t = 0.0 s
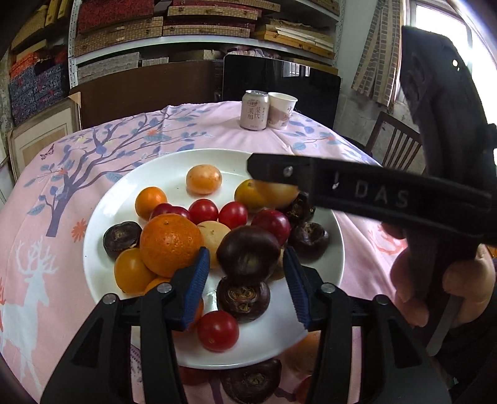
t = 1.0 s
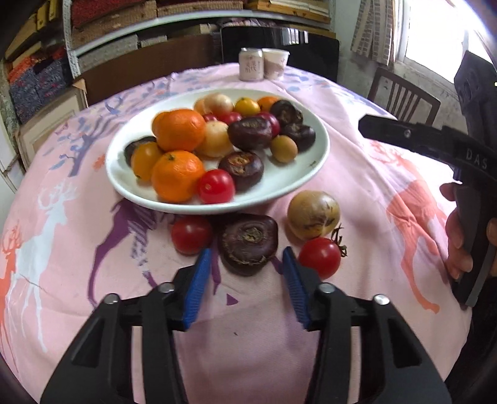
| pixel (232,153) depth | 6.5 in. |
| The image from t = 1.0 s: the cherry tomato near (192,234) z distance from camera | 5.0 in. |
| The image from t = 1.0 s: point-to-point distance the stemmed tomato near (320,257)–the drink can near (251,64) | 18.4 in. |
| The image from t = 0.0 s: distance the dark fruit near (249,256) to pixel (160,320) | 2.3 in. |
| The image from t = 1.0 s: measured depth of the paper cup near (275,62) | 15.3 in. |
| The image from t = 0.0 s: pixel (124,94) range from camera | 30.4 in. |
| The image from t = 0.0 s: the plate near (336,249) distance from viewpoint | 6.4 in. |
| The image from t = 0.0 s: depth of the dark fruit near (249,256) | 4.0 in. |
